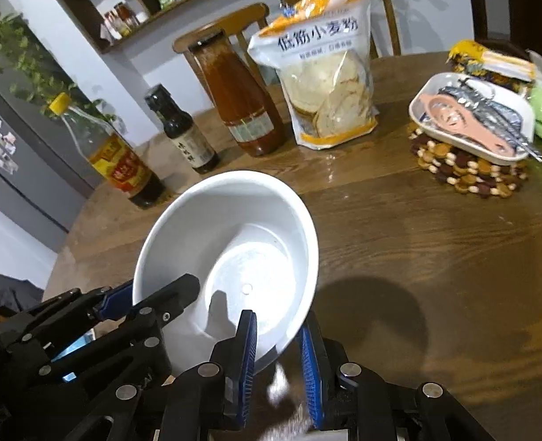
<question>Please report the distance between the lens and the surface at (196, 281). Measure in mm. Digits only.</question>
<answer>166</answer>
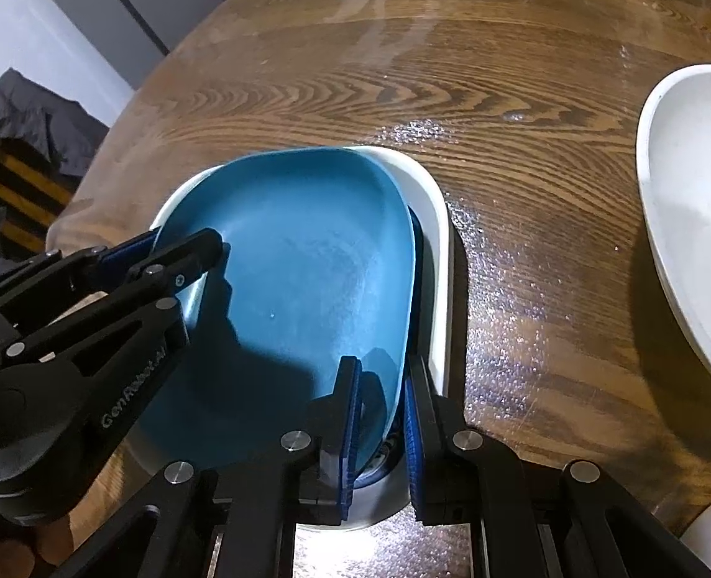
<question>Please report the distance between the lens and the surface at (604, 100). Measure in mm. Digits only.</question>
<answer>153</answer>
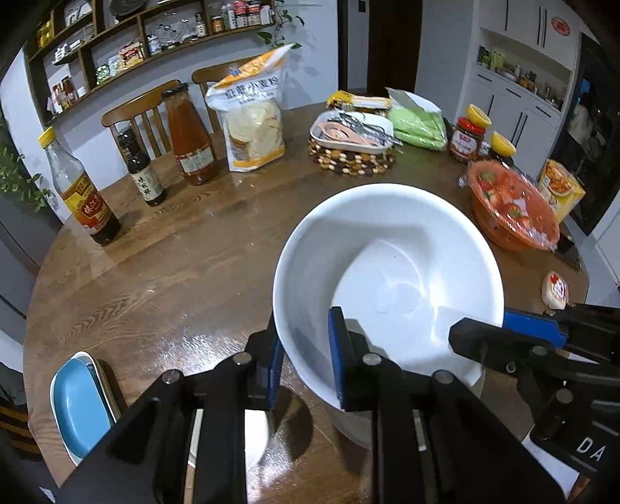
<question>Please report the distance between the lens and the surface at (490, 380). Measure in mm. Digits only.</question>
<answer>176</answer>
